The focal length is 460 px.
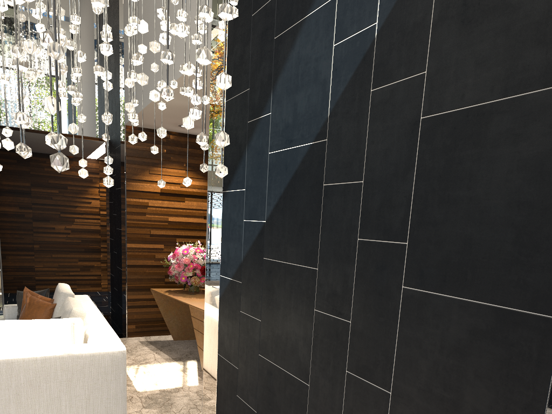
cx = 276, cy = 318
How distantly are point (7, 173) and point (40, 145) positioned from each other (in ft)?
4.61

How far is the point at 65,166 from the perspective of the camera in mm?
1055

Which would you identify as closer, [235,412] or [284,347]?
[284,347]

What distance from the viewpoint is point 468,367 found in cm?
140

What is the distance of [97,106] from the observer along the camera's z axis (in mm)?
6946

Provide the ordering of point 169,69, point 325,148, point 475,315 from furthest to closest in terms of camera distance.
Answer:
point 169,69
point 325,148
point 475,315

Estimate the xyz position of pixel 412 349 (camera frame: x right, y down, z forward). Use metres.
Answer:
(0.47, 0.11, 1.61)

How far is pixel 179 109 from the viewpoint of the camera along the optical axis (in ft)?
16.1

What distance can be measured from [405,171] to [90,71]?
6847 mm

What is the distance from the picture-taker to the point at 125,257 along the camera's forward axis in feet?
20.5

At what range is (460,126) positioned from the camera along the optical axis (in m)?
1.39

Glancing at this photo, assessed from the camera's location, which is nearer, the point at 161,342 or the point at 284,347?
the point at 284,347

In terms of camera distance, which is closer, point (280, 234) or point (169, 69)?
point (280, 234)

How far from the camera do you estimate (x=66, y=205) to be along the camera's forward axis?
9.62 metres

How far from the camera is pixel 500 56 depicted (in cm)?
126

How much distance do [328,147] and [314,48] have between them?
18.5 inches

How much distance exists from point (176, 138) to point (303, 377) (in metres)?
5.02

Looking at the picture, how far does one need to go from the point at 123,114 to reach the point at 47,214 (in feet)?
14.7

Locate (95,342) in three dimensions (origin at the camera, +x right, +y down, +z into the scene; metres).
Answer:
(-1.43, 0.19, 3.68)

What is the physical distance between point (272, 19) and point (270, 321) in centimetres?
156

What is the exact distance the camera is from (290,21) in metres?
2.22

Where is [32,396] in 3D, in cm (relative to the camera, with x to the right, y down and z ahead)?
(-173, 55, 330)

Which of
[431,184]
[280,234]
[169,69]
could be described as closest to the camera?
[431,184]
